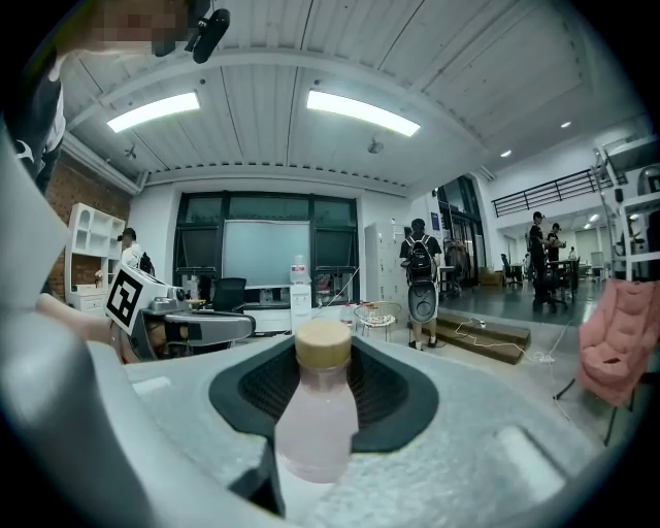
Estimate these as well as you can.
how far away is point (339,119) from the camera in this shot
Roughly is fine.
~153cm
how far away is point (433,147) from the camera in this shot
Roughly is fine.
~184cm
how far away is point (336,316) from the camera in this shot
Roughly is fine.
~266cm
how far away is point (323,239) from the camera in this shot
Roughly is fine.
~305cm
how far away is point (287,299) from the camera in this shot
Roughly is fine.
~280cm
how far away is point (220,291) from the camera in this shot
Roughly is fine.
~202cm
